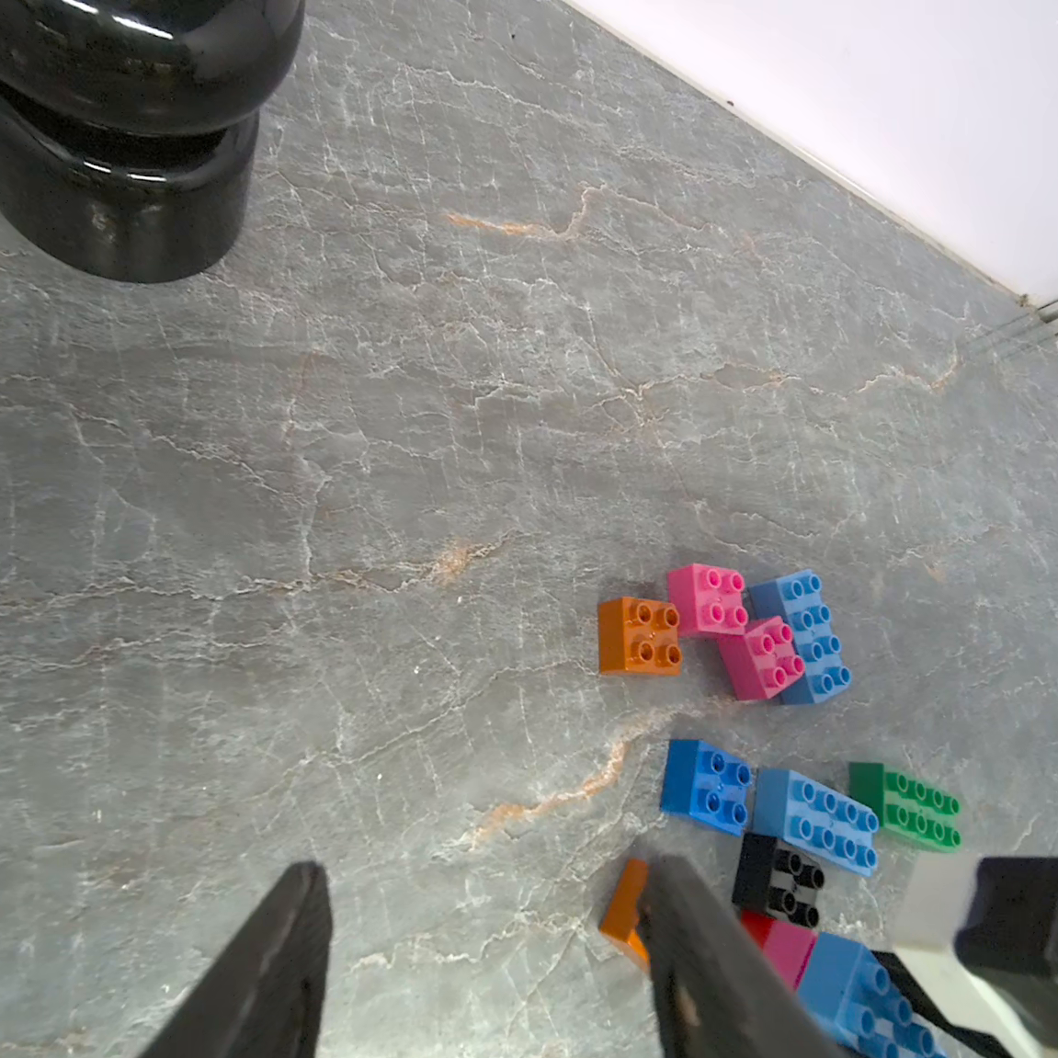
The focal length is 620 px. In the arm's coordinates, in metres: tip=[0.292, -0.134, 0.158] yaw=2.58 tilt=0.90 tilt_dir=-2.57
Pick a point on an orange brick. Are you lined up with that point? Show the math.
Orange brick: at (637, 626)
Spot straight below the gripper: (281, 820)
Offset right in the picture ≈ 0.150 m
Offset up in the picture ≈ 0.073 m
Picture right, in the arm's axes = (cos(yaw), sin(yaw)) = (cos(2.58), sin(2.58)) = (-0.846, 0.533)
Picture up, in the arm's axes = (-sin(yaw), cos(yaw)) = (-0.533, -0.846)
Move = offset right × picture right + offset up × picture up = 0.150 × (-0.846, 0.533) + 0.073 × (-0.533, -0.846) = (-0.166, 0.018) m
Target = tip + move = (0.292, -0.134) + (-0.166, 0.018) = (0.126, -0.116) m
Length of the move = √((-0.166)² + 0.018²) = 0.167 m
Lined up (within 0.02 m)? 0.167 ≥ 0.02, so no
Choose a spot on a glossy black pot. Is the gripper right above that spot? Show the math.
Glossy black pot: at (110, 97)
Spot straight below the gripper: (281, 820)
Offset right in the picture ≈ -0.078 m
Offset up in the picture ≈ 0.174 m
Picture right, in the arm's axes = (cos(yaw), sin(yaw)) = (cos(2.58), sin(2.58)) = (-0.846, 0.533)
Picture up, in the arm's axes = (-sin(yaw), cos(yaw)) = (-0.533, -0.846)
Move = offset right × picture right + offset up × picture up = -0.078 × (-0.846, 0.533) + 0.174 × (-0.533, -0.846) = (-0.027, -0.189) m
Target = tip + move = (0.292, -0.134) + (-0.027, -0.189) = (0.265, -0.323) m
Length of the move = √((-0.027)² + (-0.189)²) = 0.191 m
Lined up (within 0.02 m)? 0.191 ≥ 0.02, so no
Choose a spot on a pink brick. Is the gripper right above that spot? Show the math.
Pink brick: at (704, 587)
Spot straight below the gripper: (281, 820)
Offset right in the picture ≈ 0.191 m
Offset up in the picture ≈ 0.094 m
Picture right, in the arm's axes = (cos(yaw), sin(yaw)) = (cos(2.58), sin(2.58)) = (-0.846, 0.533)
Picture up, in the arm's axes = (-sin(yaw), cos(yaw)) = (-0.533, -0.846)
Move = offset right × picture right + offset up × picture up = 0.191 × (-0.846, 0.533) + 0.094 × (-0.533, -0.846) = (-0.212, 0.022) m
Target = tip + move = (0.292, -0.134) + (-0.212, 0.022) = (0.080, -0.112) m
Length of the move = √((-0.212)² + 0.022²) = 0.213 m
Lined up (within 0.02 m)? 0.213 ≥ 0.02, so no
